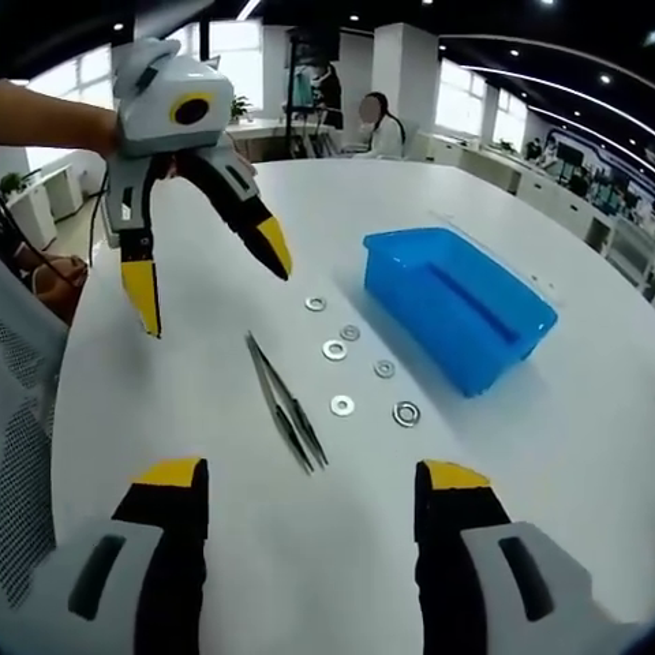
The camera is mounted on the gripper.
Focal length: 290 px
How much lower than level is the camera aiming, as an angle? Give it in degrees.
44 degrees
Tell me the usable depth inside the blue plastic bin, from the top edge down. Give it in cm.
5.0 cm
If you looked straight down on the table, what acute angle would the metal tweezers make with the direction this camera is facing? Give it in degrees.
36 degrees
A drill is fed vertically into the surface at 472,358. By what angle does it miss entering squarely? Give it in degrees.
89 degrees
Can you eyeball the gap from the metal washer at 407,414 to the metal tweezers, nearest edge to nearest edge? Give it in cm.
5.1 cm
